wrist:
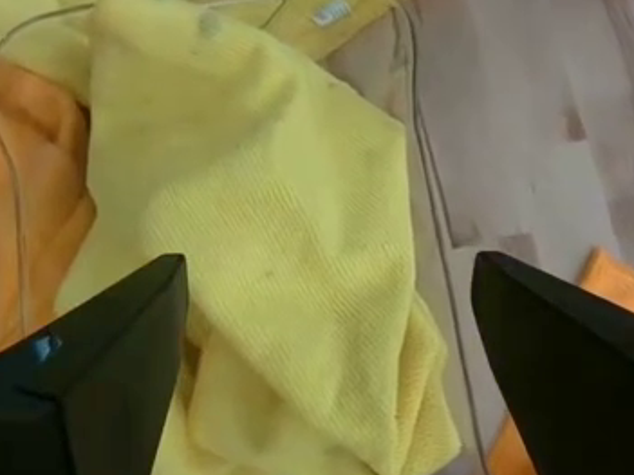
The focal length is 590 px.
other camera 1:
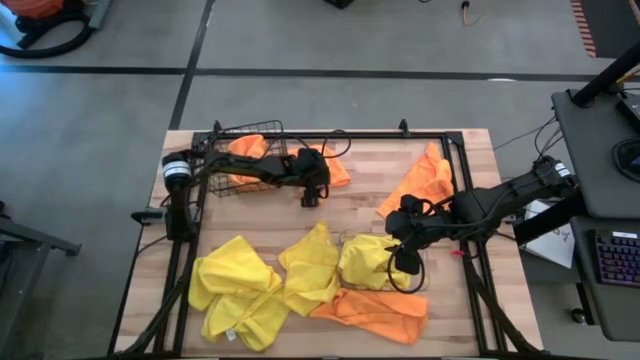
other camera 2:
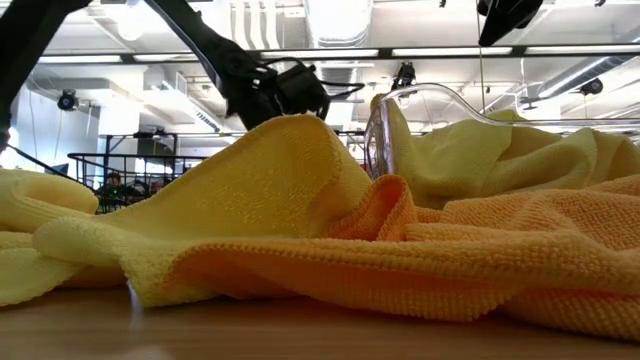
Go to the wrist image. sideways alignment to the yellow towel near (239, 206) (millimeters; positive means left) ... +29
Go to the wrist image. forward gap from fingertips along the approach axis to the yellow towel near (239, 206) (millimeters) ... 98
